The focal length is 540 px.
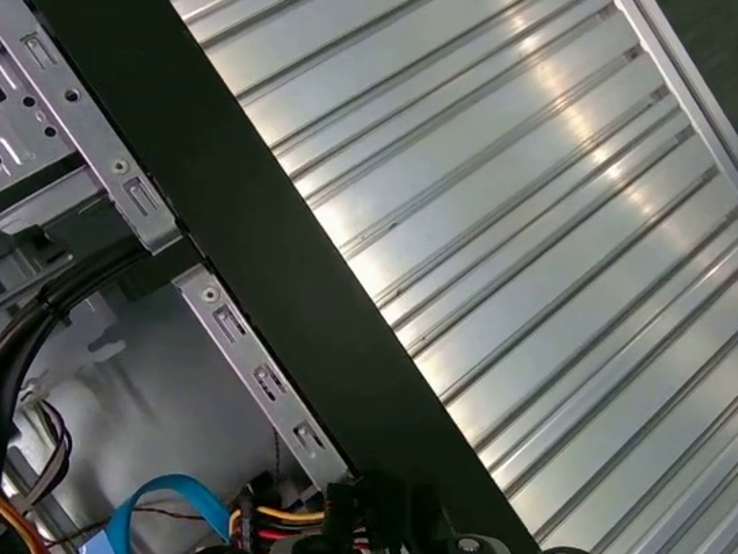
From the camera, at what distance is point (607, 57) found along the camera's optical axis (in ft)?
1.447

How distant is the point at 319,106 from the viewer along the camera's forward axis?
14.46 inches

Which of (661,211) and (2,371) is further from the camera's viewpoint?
(661,211)

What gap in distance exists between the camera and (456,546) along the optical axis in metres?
0.110

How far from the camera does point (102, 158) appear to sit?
161 mm

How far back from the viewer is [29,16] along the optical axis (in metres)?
0.159

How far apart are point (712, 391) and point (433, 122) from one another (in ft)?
1.015

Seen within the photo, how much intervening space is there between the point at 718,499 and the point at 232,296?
439 mm

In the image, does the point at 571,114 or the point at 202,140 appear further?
the point at 571,114

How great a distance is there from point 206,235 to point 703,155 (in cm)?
45.0

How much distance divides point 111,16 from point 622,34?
1.381ft

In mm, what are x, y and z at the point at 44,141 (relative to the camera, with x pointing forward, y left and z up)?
(163, 100, 42)

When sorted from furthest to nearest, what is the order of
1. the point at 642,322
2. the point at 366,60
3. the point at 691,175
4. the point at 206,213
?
1. the point at 691,175
2. the point at 642,322
3. the point at 366,60
4. the point at 206,213

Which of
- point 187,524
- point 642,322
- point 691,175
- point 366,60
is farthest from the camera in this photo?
point 691,175

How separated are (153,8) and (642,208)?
39.0 cm

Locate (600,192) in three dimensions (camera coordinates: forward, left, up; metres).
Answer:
(0.423, -0.180, 0.066)

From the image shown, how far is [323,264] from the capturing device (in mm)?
172

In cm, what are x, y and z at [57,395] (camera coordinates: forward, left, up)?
(29.7, 17.8, -6.8)

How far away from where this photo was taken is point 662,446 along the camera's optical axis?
41.1 cm

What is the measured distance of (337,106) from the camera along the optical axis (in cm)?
37.1

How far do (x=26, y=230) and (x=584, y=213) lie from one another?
37.3cm

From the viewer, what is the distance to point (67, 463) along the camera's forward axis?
0.247 meters
